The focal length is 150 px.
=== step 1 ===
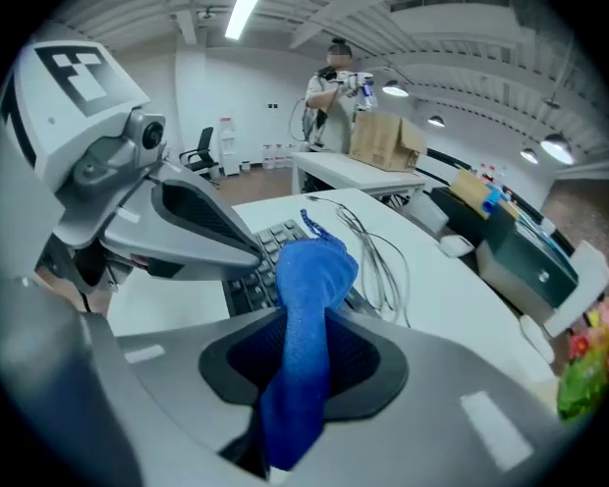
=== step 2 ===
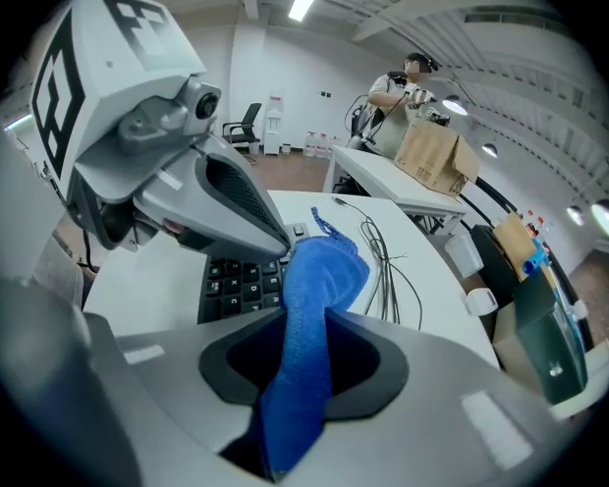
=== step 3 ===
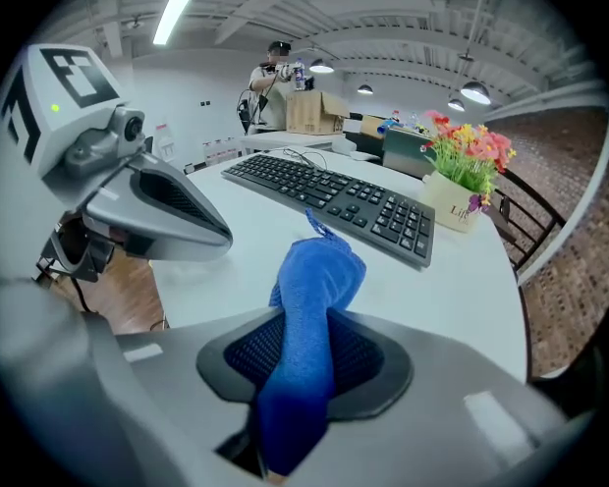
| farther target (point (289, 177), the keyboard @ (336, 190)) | point (289, 177) |
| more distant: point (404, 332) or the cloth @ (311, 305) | the cloth @ (311, 305) |
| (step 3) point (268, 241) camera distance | 0.2 m |
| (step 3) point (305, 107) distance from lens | 0.8 m |
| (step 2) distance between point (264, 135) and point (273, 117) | 0.4 m |
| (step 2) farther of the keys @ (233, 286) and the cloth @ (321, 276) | the keys |
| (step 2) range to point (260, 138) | 2.6 m |
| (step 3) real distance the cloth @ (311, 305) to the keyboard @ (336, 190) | 0.2 m |
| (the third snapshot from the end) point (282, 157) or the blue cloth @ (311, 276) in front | the blue cloth @ (311, 276) |
